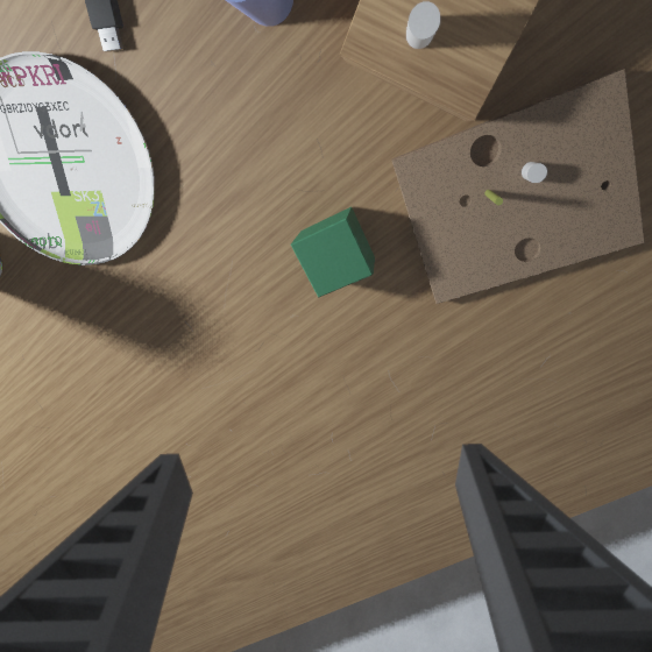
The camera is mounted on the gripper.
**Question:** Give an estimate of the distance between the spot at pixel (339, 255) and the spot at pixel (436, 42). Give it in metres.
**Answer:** 0.13

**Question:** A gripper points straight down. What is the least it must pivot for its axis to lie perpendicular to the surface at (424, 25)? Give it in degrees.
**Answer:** 0

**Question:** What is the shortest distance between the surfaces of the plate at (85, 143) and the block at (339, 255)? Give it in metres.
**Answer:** 0.11

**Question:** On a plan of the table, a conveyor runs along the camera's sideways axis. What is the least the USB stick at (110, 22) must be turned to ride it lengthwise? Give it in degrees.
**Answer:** 85

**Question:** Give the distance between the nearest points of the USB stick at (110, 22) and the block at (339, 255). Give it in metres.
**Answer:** 0.16

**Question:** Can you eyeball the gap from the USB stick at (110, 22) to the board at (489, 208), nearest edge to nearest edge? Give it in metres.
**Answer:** 0.19

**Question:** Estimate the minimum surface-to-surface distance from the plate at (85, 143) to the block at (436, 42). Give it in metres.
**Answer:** 0.14

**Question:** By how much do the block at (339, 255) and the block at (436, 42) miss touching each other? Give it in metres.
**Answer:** 0.08

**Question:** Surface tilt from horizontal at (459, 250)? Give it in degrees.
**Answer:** 0

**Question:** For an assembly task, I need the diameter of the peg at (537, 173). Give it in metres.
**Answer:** 0.01

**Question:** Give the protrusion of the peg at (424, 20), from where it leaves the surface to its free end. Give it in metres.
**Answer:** 0.03

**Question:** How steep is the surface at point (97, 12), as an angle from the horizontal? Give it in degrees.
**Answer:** 0

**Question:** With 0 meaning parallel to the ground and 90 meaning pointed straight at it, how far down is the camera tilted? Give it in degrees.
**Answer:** 64

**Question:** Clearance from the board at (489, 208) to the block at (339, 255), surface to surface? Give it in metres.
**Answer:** 0.03

